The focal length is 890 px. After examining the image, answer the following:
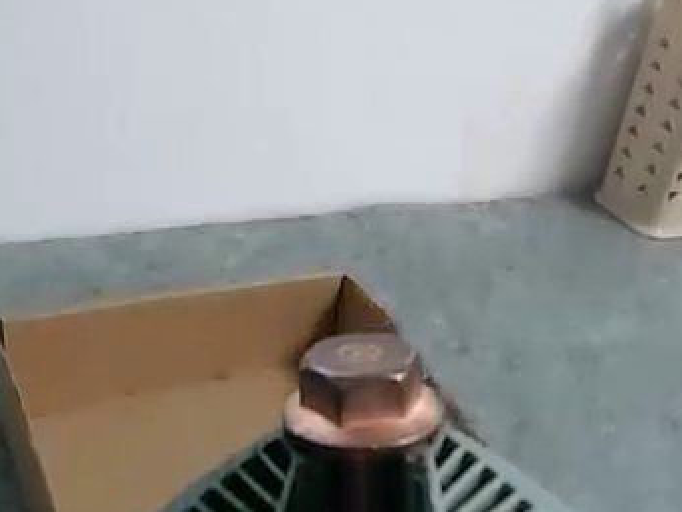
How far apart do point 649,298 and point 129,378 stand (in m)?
0.332

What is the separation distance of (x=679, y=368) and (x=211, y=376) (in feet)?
0.860

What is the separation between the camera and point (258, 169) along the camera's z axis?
541 mm

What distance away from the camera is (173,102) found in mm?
494

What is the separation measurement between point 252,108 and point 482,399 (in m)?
0.212

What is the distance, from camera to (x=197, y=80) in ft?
1.616

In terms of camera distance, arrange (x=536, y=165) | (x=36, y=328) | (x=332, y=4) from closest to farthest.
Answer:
1. (x=36, y=328)
2. (x=332, y=4)
3. (x=536, y=165)

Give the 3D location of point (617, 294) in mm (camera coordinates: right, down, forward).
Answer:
(173, 24, 551)

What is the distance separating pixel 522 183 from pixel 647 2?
0.149 m

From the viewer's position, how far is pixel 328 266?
520 millimetres

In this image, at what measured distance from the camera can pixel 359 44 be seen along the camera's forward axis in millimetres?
527

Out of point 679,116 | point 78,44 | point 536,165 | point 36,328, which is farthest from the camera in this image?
point 536,165

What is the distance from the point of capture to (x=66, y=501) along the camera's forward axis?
33.4cm

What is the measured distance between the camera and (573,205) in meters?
0.659

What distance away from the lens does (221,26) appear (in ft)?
1.583

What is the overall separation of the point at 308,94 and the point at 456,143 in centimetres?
12.4

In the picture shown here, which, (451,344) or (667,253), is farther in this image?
(667,253)

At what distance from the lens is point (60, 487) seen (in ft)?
1.113

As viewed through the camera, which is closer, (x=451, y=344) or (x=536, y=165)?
(x=451, y=344)

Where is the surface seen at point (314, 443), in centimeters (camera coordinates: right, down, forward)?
(-0.4, 2.5, 11.8)

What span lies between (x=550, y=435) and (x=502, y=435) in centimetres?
2.5

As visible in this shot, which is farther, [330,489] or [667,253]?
[667,253]

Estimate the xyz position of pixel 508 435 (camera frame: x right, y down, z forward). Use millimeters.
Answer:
(79, 85, 415)
